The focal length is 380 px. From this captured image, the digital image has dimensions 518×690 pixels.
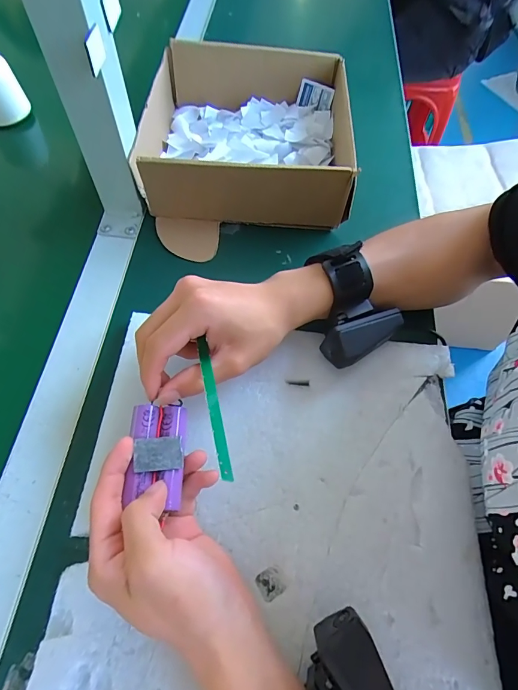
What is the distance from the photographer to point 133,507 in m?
0.210

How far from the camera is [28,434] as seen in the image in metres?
0.296

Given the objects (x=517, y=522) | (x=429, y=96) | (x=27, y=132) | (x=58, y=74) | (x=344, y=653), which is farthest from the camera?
(x=429, y=96)

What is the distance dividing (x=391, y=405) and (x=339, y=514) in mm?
96

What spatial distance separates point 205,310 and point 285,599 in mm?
194

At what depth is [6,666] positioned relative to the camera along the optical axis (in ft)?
0.765

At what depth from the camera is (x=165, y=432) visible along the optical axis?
0.824 feet

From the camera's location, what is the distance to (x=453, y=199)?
1150mm

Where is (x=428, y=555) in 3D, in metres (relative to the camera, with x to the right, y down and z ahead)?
(0.117, 0.145, 0.263)

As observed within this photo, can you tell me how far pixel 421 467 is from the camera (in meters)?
0.289

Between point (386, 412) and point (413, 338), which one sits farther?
point (413, 338)

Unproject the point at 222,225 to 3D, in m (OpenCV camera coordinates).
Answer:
(-0.038, -0.126, 0.403)

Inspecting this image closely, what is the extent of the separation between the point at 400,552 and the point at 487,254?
0.252 m

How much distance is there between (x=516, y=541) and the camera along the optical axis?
0.222 metres

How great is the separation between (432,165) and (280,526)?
1160 mm

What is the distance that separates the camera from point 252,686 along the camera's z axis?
181 millimetres

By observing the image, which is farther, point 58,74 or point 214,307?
point 58,74

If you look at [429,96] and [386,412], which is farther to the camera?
[429,96]

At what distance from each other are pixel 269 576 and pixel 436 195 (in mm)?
1168

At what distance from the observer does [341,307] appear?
1.011ft

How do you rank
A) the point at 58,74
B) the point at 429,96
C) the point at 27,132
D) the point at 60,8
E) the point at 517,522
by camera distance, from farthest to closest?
the point at 429,96 > the point at 27,132 > the point at 58,74 > the point at 60,8 > the point at 517,522

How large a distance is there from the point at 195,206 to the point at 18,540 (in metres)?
0.315

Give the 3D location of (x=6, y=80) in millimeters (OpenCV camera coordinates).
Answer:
(-293, -308, 446)
